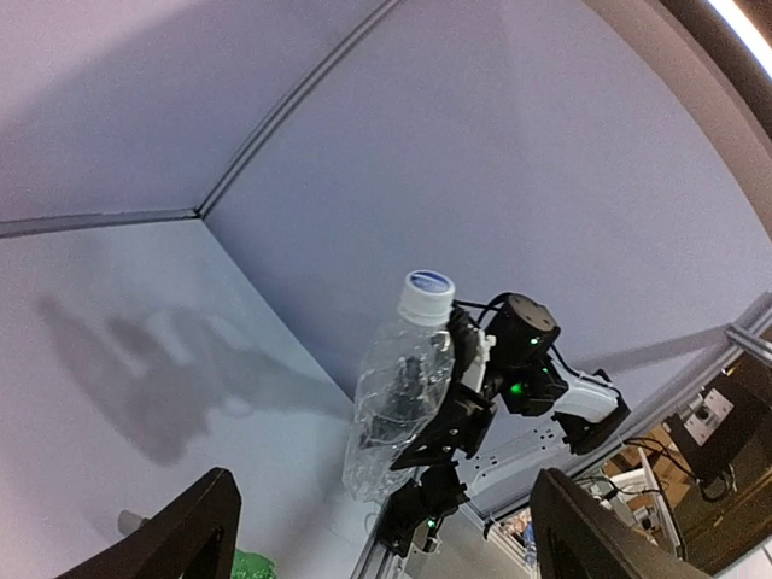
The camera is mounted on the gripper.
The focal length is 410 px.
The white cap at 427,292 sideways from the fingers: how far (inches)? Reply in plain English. The left-right offset of the white cap at 427,292 with respect to the end effector is 0.9 inches to the right.
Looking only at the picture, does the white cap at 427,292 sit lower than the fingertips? No.
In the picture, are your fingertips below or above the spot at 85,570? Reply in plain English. The fingertips appear above the spot at 85,570 in the picture.
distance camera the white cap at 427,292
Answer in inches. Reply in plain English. From the lens, the white cap at 427,292 is about 9.0 inches away.
